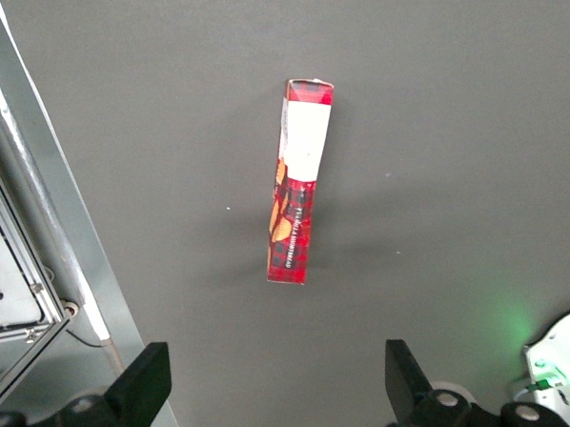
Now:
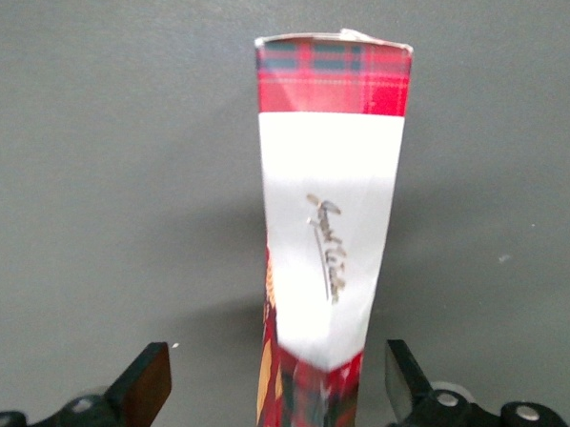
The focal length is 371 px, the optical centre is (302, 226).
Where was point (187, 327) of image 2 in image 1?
[233, 200]
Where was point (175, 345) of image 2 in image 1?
[228, 208]
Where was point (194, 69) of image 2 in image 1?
[249, 75]
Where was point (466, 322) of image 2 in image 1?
[370, 207]
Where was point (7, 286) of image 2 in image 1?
[148, 173]
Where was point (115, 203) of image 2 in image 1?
[206, 135]
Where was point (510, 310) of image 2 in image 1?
[391, 202]
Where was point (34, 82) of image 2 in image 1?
[177, 76]
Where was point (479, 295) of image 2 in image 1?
[376, 193]
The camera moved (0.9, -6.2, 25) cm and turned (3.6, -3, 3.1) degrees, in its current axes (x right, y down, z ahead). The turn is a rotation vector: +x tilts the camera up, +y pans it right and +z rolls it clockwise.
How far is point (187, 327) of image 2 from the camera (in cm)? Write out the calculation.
Same point in image 1: (233, 200)
Lens distortion: small
With the camera's turn undone = (233, 200) rotated by (-3.6, 3, -3.1) degrees = (252, 227)
Shift in y = 227 - 327 = -100 px
Pixels from centre = 227 - 226 = 1 px
Depth = (focal length * move down - pixels from centre * move ahead) / shift = (371 * (-6.2) - 1 * 25) / (-100) = (-2300.2 - 25) / (-100) = -2325.2 / (-100) = 23.3 cm
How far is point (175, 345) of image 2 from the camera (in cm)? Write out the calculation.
Same point in image 1: (228, 208)
Lens distortion: small
With the camera's turn undone = (228, 208) rotated by (-3.6, 3, -3.1) degrees = (248, 235)
Shift in y = 235 - 345 = -110 px
Pixels from centre = 235 - 226 = 9 px
Depth = (focal length * move down - pixels from centre * move ahead) / shift = (371 * (-6.2) - 9 * 25) / (-110) = (-2300.2 - 225) / (-110) = -2525.2 / (-110) = 23.0 cm
